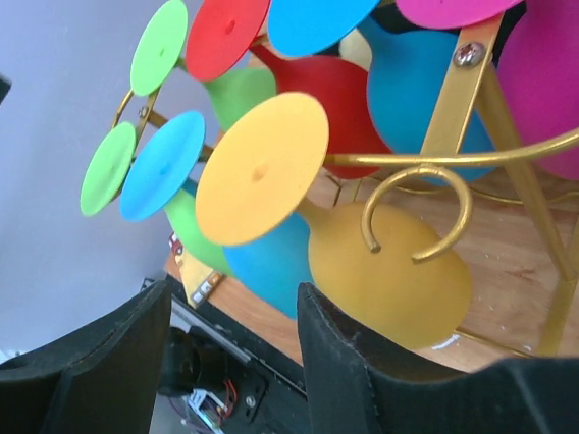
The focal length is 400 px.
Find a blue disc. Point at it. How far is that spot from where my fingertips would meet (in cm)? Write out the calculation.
Where the fingertips would meet: pixel (232, 294), depth ≈ 14.9 cm
Blue disc: pixel (163, 165), depth ≈ 23.7 cm
Forward = object depth - fingertip depth = 23.7 - 14.9 = 8.8 cm
Right of the fingertips ≈ -4.5 cm
Down from the fingertips ≈ -6.5 cm
Total distance = √(forward² + right² + down²) = √(8.8² + (-4.5)² + (-6.5)²) = 11.8 cm
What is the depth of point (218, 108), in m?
0.350
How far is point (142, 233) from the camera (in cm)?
82.1
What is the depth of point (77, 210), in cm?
72.7
